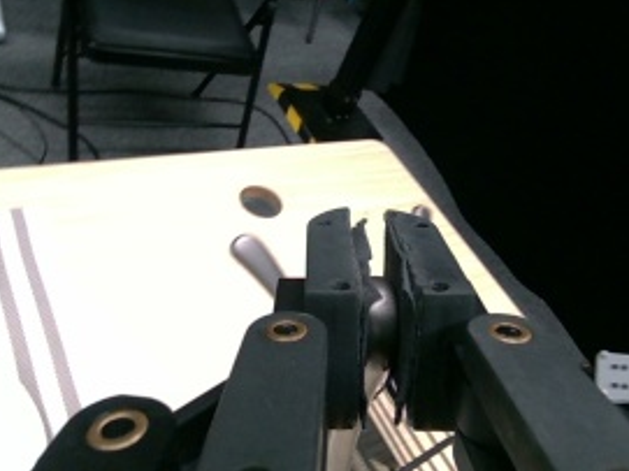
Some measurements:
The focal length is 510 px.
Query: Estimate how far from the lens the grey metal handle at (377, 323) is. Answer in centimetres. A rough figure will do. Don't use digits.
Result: nine centimetres
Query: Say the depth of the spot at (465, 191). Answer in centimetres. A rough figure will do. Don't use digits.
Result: one hundred fifty-eight centimetres
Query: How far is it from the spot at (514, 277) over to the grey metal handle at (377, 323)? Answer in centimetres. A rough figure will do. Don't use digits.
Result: one hundred forty-nine centimetres
